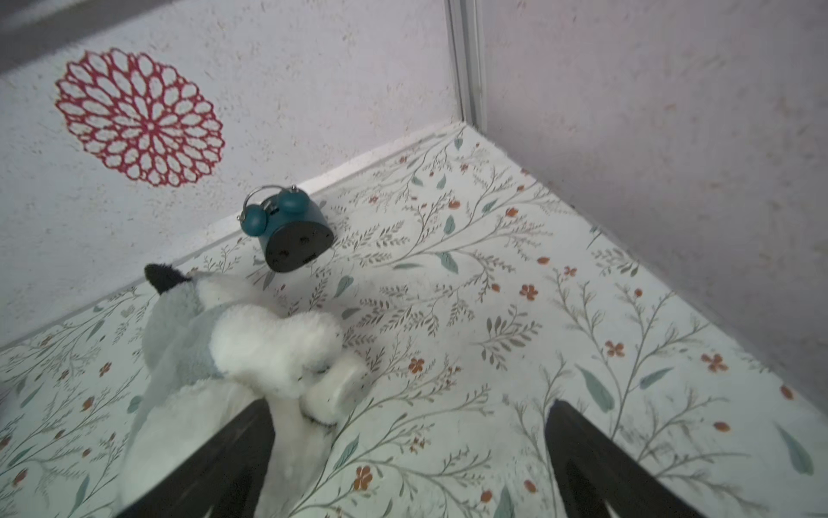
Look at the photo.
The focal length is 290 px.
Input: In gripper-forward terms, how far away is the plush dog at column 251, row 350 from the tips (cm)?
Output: 8.0 centimetres forward.
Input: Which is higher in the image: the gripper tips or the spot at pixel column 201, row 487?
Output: In the image, the gripper tips appear higher than the spot at pixel column 201, row 487.
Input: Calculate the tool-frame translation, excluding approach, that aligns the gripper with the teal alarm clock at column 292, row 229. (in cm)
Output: It's 14.1 centimetres to the left and 4.0 centimetres down.
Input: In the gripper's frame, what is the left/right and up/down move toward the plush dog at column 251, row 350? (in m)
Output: Aligning the claw with the plush dog at column 251, row 350 in the tool frame takes 0.106 metres to the left and 0.050 metres down.
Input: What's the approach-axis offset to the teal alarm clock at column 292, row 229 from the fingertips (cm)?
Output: 25.1 centimetres more.
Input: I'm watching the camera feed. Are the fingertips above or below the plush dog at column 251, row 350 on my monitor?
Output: The fingertips appear below the plush dog at column 251, row 350 in the frame.
